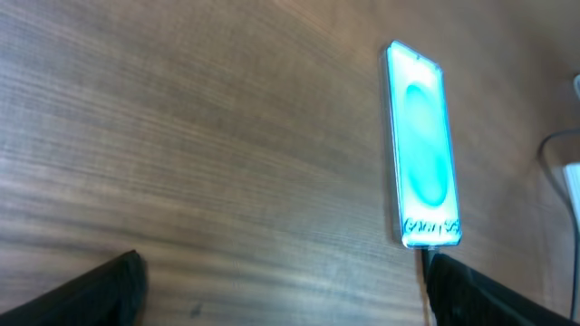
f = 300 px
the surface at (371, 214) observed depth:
7 in.
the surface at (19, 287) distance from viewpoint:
3 in.
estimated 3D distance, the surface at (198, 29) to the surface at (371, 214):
5 in.
